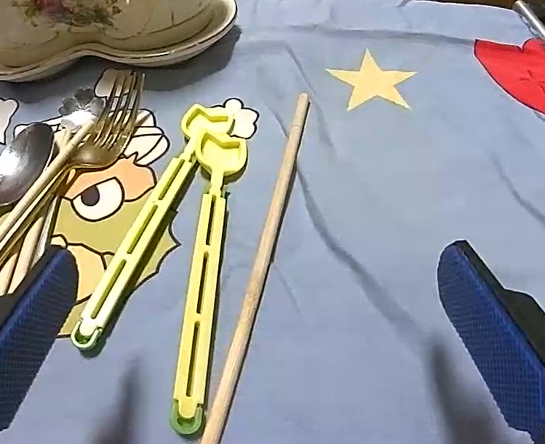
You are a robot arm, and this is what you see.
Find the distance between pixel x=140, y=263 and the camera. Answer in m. 0.178 metres
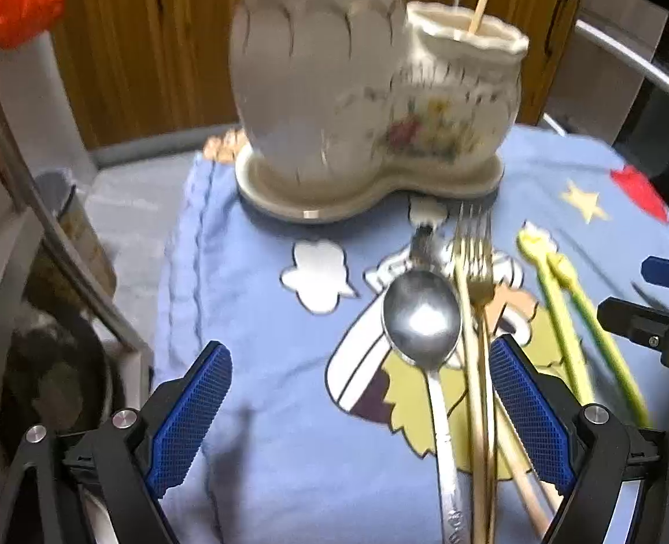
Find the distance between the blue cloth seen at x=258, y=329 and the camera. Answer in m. 0.173 metres
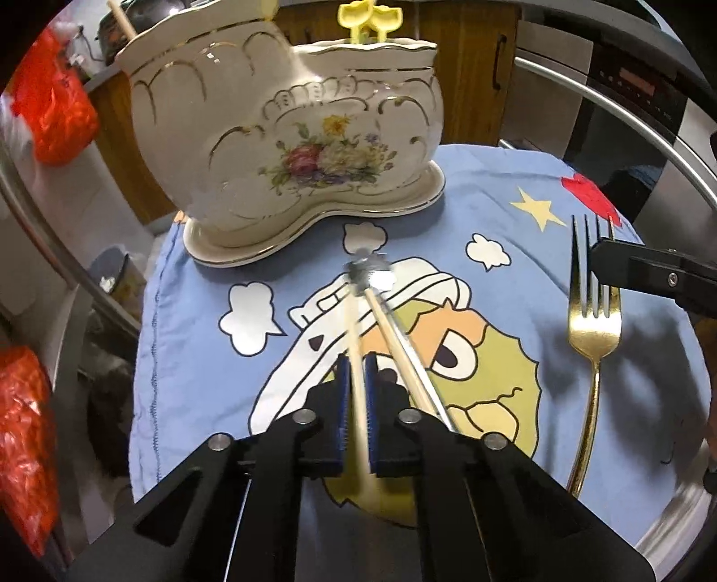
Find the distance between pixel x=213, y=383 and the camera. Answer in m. 0.124 metres
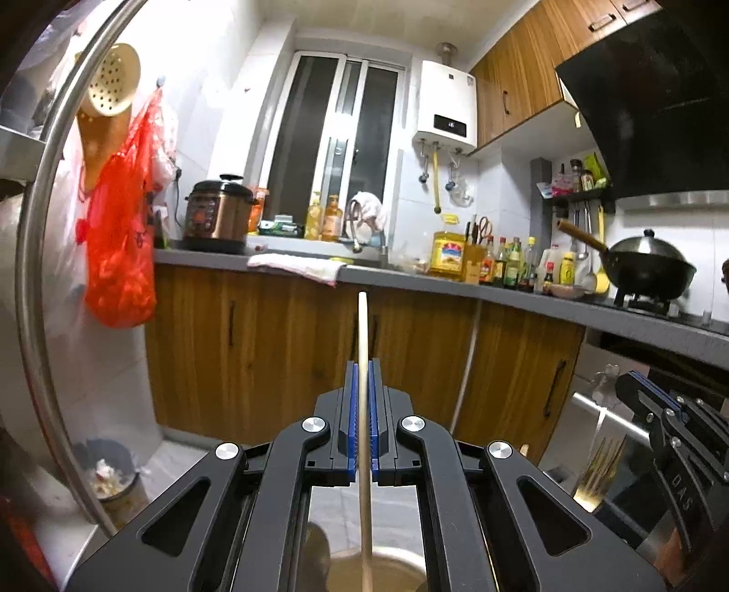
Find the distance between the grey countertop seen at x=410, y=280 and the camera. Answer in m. 0.877 metres
